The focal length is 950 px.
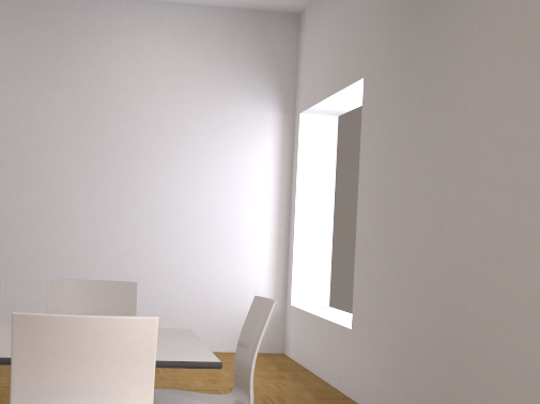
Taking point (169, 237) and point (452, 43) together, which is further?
point (169, 237)

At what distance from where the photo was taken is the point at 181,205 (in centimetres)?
958

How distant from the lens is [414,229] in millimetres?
5941

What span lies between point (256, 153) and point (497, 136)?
16.8ft

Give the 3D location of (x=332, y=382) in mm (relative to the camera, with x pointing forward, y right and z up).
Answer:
(7737, 511, -1484)

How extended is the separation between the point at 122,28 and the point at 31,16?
877mm

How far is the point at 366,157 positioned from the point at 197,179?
290cm

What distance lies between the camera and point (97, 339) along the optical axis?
3.09 metres

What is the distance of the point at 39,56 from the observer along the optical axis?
9.38 meters

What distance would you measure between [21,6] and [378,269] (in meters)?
4.80

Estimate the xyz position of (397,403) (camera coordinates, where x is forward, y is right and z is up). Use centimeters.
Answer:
(607, 82, -130)

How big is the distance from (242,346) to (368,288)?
8.64 feet

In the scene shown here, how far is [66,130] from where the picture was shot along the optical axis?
941 centimetres

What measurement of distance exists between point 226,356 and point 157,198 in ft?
5.66

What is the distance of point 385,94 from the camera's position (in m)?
6.72

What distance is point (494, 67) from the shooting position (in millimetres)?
4871

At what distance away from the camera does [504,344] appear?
4540 mm

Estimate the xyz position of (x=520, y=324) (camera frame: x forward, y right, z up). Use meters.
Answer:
(4.39, 1.17, -0.57)

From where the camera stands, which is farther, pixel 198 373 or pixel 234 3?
pixel 234 3

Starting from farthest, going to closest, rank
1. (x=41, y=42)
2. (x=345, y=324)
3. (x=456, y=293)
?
(x=41, y=42)
(x=345, y=324)
(x=456, y=293)

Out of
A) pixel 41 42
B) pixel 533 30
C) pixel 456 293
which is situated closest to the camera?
pixel 533 30

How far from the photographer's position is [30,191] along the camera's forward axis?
9.33m

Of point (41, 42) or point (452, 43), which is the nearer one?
point (452, 43)
